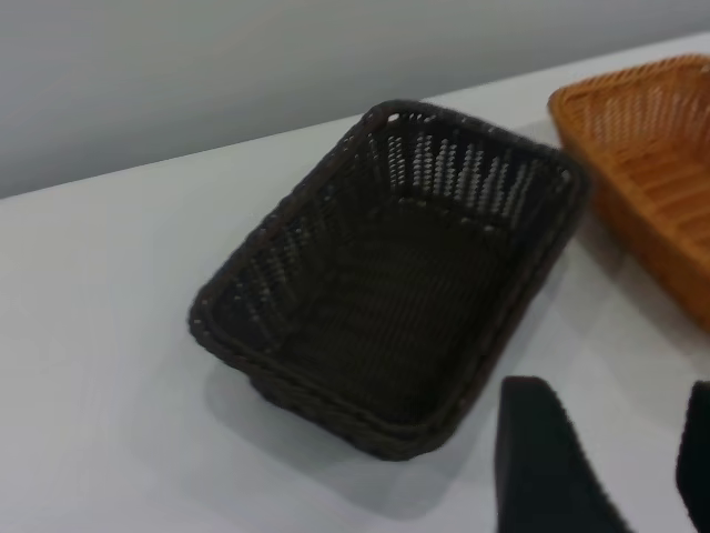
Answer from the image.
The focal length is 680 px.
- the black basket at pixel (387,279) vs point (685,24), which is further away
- point (685,24)
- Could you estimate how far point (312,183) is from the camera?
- approximately 56.9 centimetres
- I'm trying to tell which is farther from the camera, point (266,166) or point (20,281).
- point (266,166)
